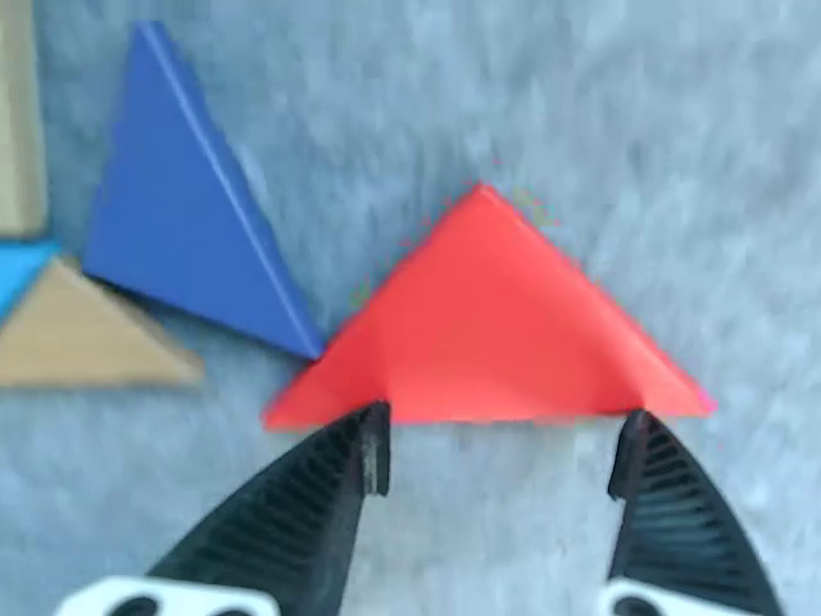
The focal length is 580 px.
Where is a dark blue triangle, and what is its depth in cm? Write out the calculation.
Position in the image: (181, 236)
Opposite edges: (84, 263), (245, 182)
Span in pixels = √((245 − 84)² + (263 − 182)²) = 180 px
Actual span ≈ 3.3 cm
Depth = focal length × actual span ÷ span in pixels = 580 × 3.3 ÷ 180 = 10.6 cm
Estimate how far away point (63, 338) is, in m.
0.110
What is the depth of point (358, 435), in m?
0.109
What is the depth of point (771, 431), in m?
0.131
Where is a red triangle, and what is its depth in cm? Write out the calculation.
Position in the image: (485, 327)
Opposite edges: (480, 185), (487, 421)
Span in pixels = √((487 − 480)² + (421 − 185)²) = 236 px
Actual span ≈ 4.9 cm
Depth = focal length × actual span ÷ span in pixels = 580 × 4.9 ÷ 236 = 12.0 cm
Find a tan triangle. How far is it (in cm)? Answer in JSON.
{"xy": [69, 334], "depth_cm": 11.0}
